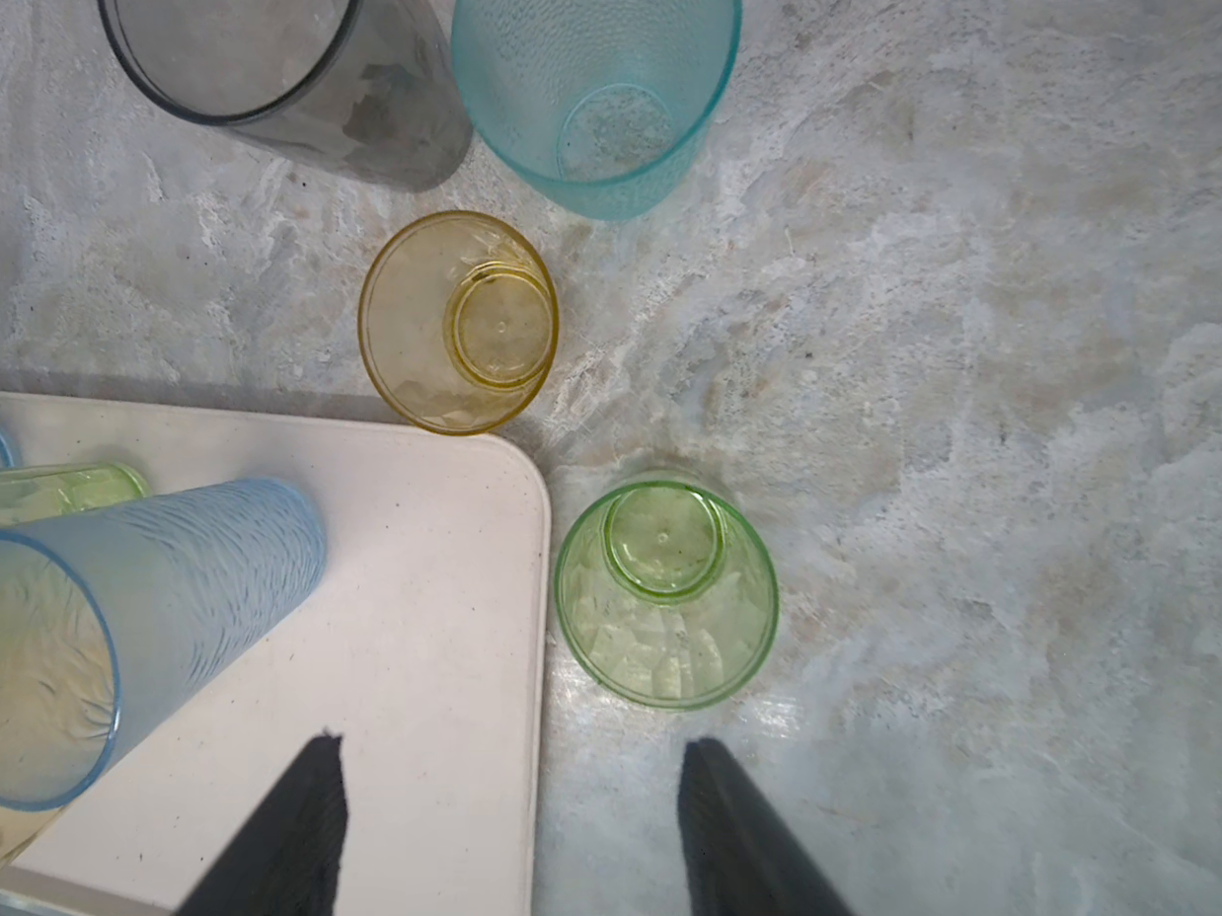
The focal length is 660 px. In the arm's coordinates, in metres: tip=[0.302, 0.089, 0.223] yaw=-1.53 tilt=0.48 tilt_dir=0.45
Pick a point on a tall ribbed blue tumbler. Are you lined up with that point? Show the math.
Tall ribbed blue tumbler: at (46, 703)
Where the gripper would land: (623, 506)
Gap right in the image ≈ -0.204 m
Gap up in the image ≈ -0.060 m
Image right, in the arm's axes = (cos(yaw), sin(yaw)) = (cos(-1.53), sin(-1.53)) = (0.041, -0.999)
Image up, in the arm's axes = (-sin(yaw), cos(yaw)) = (0.999, 0.041)
Move = gap right × image right + gap up × image up = -0.204 × (0.041, -0.999) + (-0.060) × (0.999, 0.041) = (-0.068, 0.201) m
Goal = tip + move = (0.302, 0.089) + (-0.068, 0.201) = (0.234, 0.290) m
Length of the move = √((-0.068)² + 0.201²) = 0.212 m
Lined up (within 0.02 m)? 0.212 ≥ 0.02, so no
